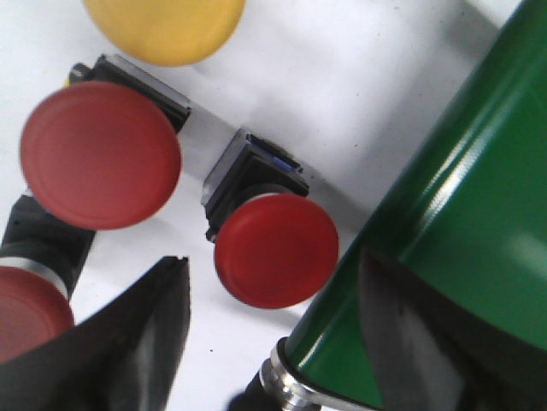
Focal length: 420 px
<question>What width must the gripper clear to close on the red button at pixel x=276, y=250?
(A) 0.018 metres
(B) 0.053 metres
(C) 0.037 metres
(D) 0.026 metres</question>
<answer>(C)</answer>
